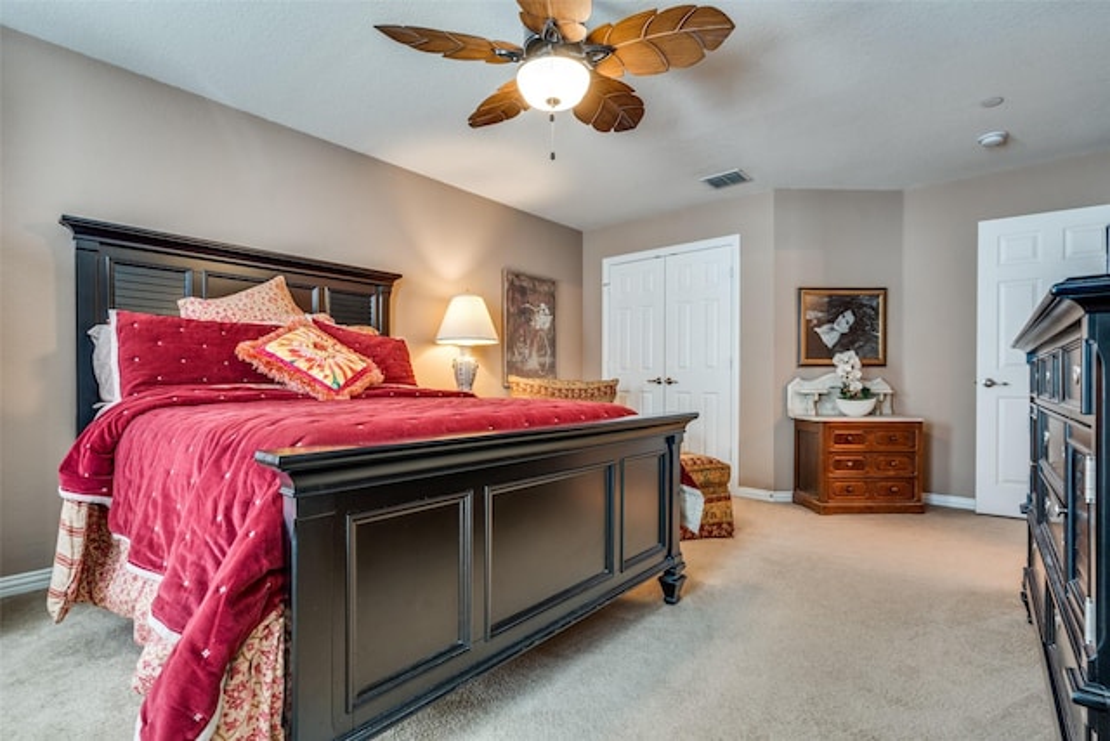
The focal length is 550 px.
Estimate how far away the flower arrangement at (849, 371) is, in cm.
423.8
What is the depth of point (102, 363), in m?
2.49
